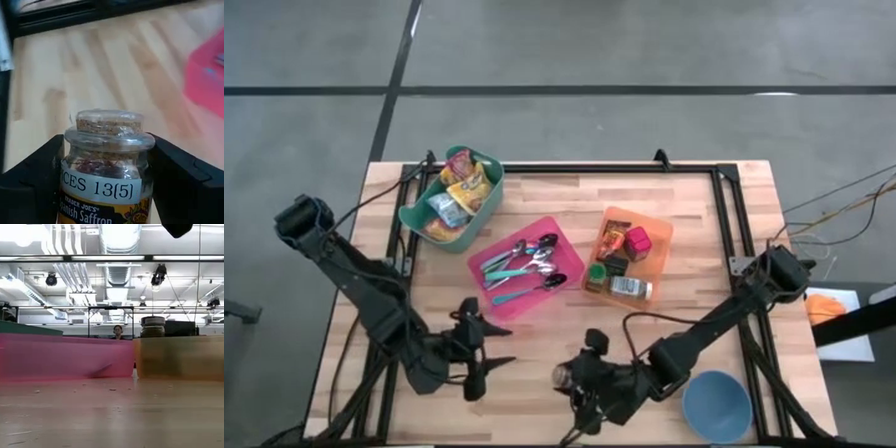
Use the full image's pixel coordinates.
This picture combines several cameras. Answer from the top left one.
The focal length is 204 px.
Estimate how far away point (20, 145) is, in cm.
29.8
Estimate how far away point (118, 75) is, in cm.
35.8
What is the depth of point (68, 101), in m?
0.337
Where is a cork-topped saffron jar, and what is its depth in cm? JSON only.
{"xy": [104, 165], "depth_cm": 7.2}
